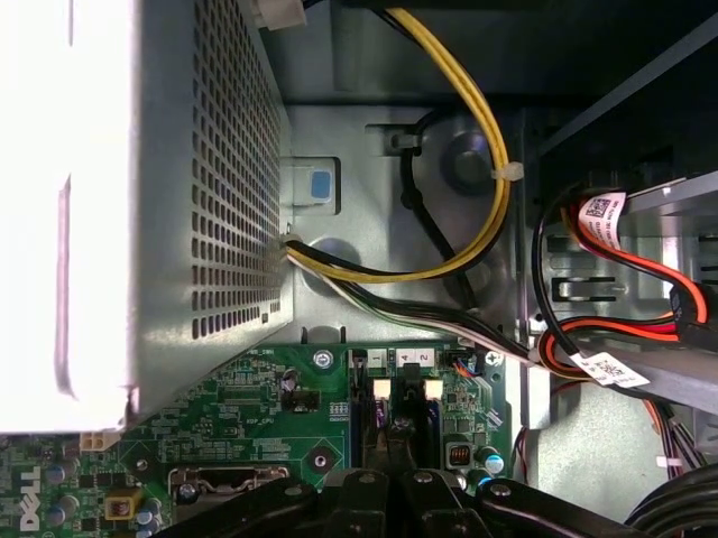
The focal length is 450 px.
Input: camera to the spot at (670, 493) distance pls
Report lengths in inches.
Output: 5.7 in
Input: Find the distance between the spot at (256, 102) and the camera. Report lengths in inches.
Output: 4.7 in
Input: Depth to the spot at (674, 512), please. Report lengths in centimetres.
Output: 14.2 cm
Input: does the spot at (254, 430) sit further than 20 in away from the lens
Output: no
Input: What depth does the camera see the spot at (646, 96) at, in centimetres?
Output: 12.8 cm
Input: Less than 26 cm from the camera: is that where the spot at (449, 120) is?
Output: yes
